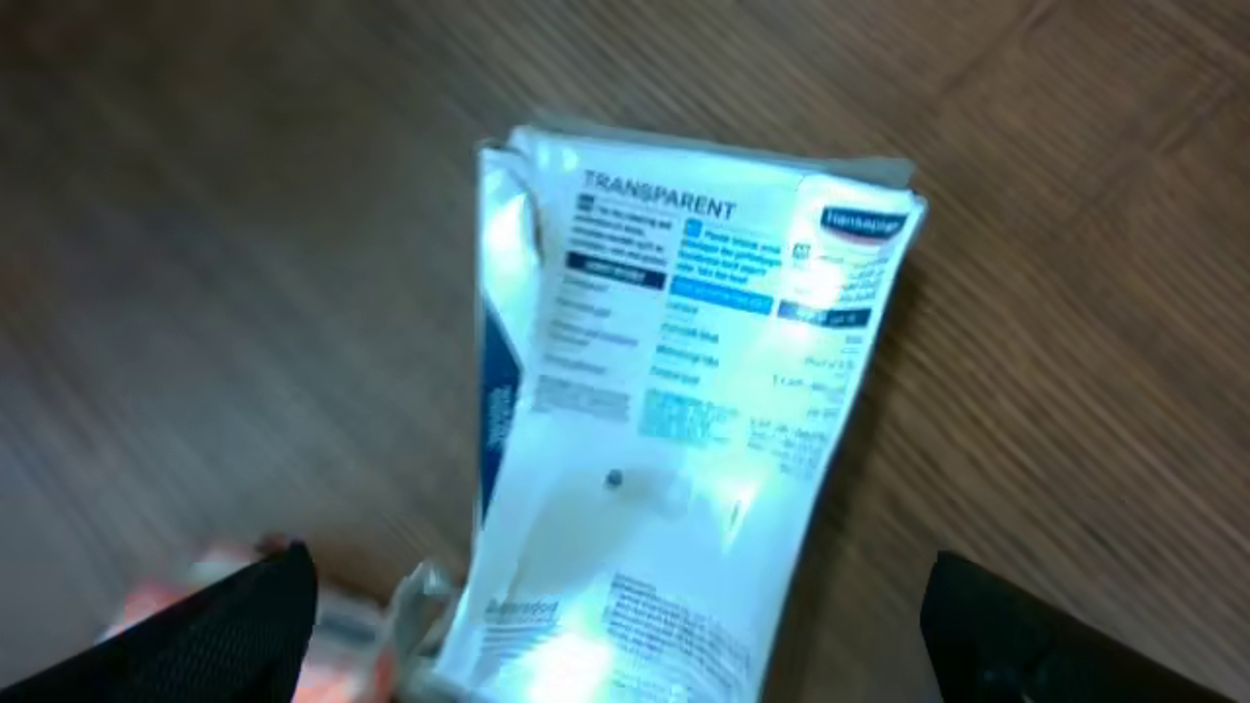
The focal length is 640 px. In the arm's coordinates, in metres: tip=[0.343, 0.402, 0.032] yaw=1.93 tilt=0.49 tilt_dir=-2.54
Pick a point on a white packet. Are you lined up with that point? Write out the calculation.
White packet: pixel (674, 450)
Where the gripper would land: (630, 550)
Error right in the picture ≈ 0.008 m
Error up in the picture ≈ 0.018 m
Picture right, in the arm's axes = (cos(yaw), sin(yaw)) = (cos(1.93), sin(1.93)) = (-0.352, 0.936)
Picture up, in the arm's axes = (-sin(yaw), cos(yaw)) = (-0.936, -0.352)
Move = error right * picture right + error up * picture up = 0.008 * (-0.352, 0.936) + 0.018 * (-0.936, -0.352) = (-0.020, 0.001) m
New position = tip + move = (0.343, 0.402) + (-0.020, 0.001) = (0.323, 0.403) m
Length of the move = sqrt((-0.020)^2 + 0.001^2) = 0.02002 m
Lined up (within 0.02 m)? 0.02002 >= 0.02, so no
